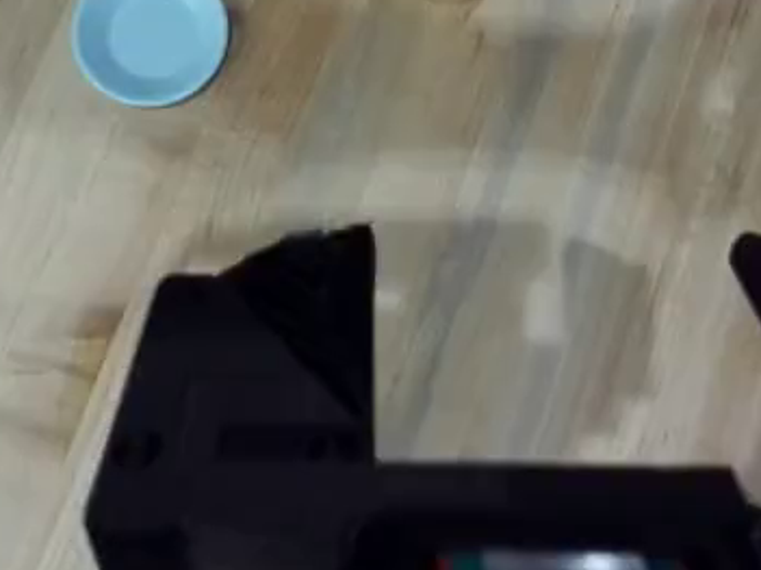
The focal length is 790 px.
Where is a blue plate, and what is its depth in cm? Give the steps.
Location: (150, 31)
Endpoints: (72, 32), (228, 32)
Size in the image = 228 - 72 = 156 px
Actual size ~ 7.9 cm
Depth = focal length * actual size / size in the image = 790 * 7.9 / 156 = 40.0 cm
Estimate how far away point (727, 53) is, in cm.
42.2
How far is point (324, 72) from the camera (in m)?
0.414
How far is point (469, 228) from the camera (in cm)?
40.5
